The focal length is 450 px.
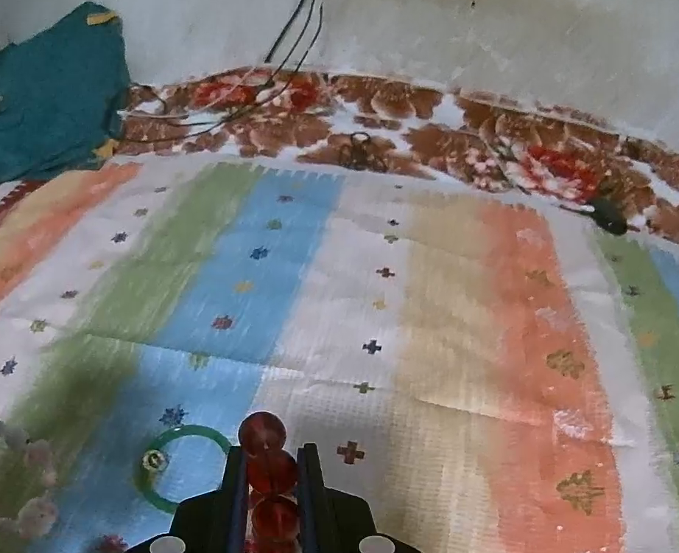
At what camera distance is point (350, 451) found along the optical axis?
1.024ft

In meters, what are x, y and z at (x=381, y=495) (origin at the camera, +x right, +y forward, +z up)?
(0.032, 0.286, -0.149)

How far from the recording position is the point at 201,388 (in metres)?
0.353

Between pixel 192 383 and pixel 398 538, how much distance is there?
20.7 cm

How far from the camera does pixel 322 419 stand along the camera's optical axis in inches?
13.08

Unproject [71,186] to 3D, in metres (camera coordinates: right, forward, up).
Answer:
(-0.437, 0.654, 0.169)

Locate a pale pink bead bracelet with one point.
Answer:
(16, 492)

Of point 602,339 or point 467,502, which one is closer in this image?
point 467,502

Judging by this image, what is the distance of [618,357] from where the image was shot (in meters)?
0.416

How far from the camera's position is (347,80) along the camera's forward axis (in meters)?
0.903

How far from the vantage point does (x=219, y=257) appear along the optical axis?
0.503m

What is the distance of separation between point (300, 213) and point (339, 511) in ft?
1.693

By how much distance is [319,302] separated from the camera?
0.447 metres

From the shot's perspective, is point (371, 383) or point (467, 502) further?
point (371, 383)

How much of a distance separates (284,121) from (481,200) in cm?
40.1

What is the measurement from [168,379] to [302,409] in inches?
4.71

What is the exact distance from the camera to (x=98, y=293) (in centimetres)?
44.3

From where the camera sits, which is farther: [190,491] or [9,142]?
[9,142]
